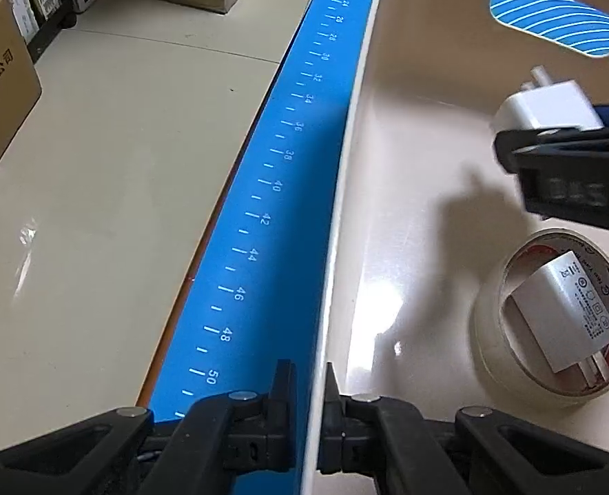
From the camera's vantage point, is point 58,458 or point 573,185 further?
point 573,185

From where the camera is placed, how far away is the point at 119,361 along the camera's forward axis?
0.640 metres

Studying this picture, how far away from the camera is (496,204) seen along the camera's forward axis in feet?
0.850

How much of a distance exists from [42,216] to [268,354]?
630 mm

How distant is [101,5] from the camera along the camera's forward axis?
3.037 feet

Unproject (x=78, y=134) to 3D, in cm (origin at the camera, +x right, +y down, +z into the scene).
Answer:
(-37.5, -18.7, 78.3)

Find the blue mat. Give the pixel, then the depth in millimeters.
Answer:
(264,214), 251 millimeters

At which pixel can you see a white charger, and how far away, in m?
(564,310), 0.199 m

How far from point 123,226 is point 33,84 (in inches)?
12.81

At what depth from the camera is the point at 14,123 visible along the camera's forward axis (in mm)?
749

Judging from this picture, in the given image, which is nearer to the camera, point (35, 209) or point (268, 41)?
point (35, 209)

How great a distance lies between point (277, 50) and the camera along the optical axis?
906 mm

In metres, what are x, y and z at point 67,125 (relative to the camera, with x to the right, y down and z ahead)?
(-0.399, -0.207, 0.788)

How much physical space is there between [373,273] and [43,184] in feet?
2.225

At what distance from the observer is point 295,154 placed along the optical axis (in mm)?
267

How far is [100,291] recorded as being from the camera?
26.67 inches

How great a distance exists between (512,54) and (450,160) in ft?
0.232

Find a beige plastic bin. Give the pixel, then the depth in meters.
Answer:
(444, 27), 0.247 meters

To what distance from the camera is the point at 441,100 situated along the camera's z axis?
11.01 inches

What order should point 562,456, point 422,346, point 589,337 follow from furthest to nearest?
1. point 422,346
2. point 589,337
3. point 562,456
